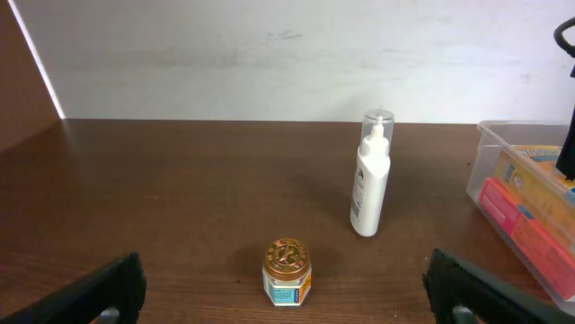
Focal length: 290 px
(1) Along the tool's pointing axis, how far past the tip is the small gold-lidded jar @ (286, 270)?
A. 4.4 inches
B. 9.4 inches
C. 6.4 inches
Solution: A. 4.4 inches
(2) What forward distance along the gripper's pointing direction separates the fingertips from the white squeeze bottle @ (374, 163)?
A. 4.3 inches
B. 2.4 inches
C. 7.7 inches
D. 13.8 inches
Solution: C. 7.7 inches
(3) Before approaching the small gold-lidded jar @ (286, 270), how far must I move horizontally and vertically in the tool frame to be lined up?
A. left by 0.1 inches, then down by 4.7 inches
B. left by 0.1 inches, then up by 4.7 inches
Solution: A. left by 0.1 inches, then down by 4.7 inches
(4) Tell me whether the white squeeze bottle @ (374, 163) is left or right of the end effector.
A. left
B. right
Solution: B. right
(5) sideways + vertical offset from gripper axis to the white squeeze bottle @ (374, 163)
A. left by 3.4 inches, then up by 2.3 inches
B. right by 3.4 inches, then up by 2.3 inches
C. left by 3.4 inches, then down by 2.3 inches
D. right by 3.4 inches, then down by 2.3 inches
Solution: D. right by 3.4 inches, then down by 2.3 inches
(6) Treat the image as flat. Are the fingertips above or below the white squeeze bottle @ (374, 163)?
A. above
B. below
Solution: B. below
